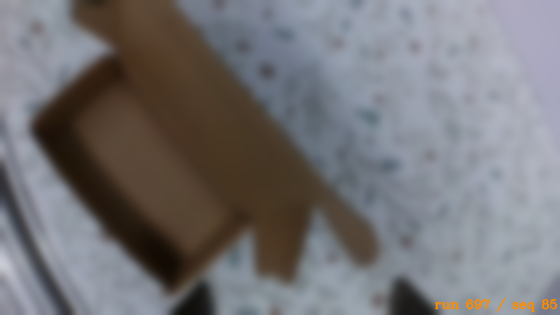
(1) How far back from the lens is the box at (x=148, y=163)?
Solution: about 267mm
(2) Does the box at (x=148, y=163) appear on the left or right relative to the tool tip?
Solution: left
